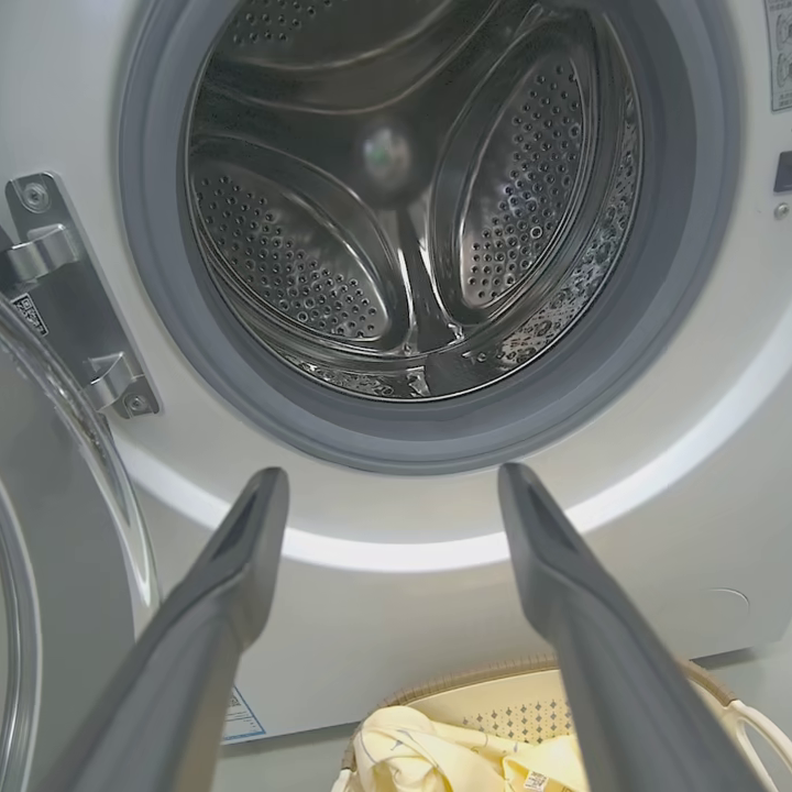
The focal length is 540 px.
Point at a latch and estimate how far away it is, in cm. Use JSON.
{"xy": [57, 293], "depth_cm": 27.7}
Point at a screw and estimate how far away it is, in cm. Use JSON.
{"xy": [33, 194], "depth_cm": 26.8}
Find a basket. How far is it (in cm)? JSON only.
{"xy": [502, 700], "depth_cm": 43.0}
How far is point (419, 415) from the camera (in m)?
0.39
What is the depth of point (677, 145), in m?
0.29
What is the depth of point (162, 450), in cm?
36.0
